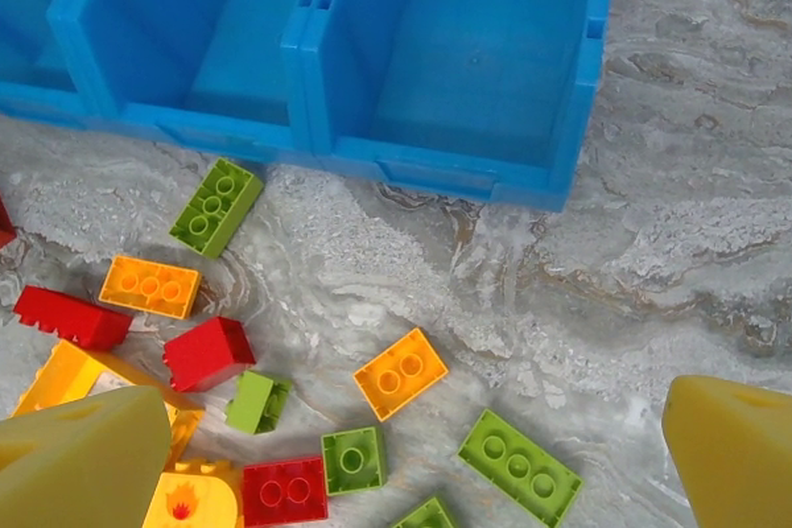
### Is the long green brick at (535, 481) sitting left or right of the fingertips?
Confirmed: right.

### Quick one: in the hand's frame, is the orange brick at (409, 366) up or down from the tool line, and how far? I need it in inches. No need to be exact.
The TCP, moving up or down in the tool frame to center on the orange brick at (409, 366), needs to go 5 inches down.

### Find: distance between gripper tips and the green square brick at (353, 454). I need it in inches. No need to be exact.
9 inches.

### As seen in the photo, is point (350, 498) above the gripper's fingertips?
No.

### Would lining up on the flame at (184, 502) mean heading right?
No

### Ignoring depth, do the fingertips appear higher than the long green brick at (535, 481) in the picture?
Yes.

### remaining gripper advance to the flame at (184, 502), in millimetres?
Looks like 118 millimetres.

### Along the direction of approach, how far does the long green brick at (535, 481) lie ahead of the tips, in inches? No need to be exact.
5 inches from the fingertips.

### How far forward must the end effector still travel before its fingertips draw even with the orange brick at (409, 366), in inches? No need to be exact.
About 6 inches, forward only.

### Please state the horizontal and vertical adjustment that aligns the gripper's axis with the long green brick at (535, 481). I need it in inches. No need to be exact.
You'd move 3 inches to the right and 7 inches down.

